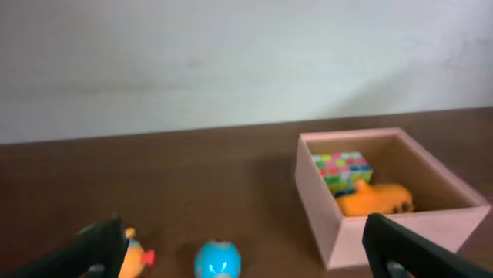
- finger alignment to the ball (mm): 34 to the left and 185 down
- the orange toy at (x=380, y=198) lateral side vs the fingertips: right
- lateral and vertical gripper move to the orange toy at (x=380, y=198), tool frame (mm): 193 to the right and 162 down
